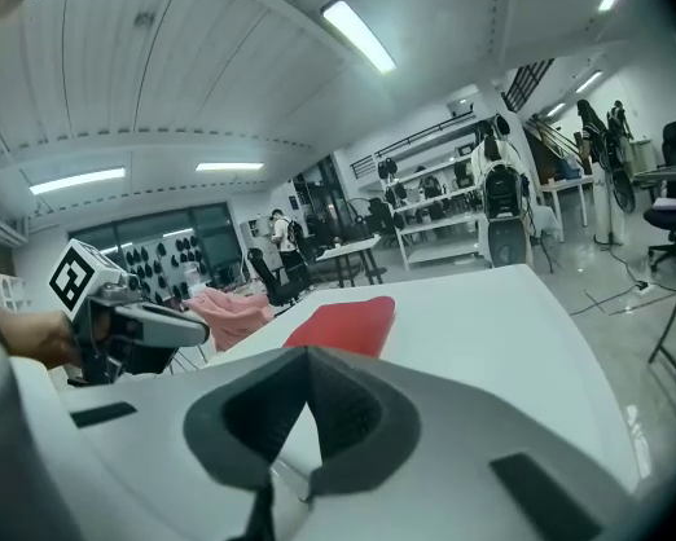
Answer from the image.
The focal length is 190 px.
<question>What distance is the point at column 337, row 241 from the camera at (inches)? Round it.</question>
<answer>Depth: 108 inches.</answer>
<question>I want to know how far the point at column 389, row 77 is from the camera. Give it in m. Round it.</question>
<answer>Roughly 1.99 meters from the viewpoint.</answer>
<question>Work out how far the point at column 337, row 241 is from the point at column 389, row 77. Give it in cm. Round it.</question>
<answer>I'd say 251 centimeters.</answer>
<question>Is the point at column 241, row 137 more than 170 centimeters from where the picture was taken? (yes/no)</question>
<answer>Yes.</answer>
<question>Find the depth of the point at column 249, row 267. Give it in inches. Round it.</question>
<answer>Close to 179 inches.</answer>
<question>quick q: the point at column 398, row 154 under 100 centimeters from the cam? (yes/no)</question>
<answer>No.</answer>
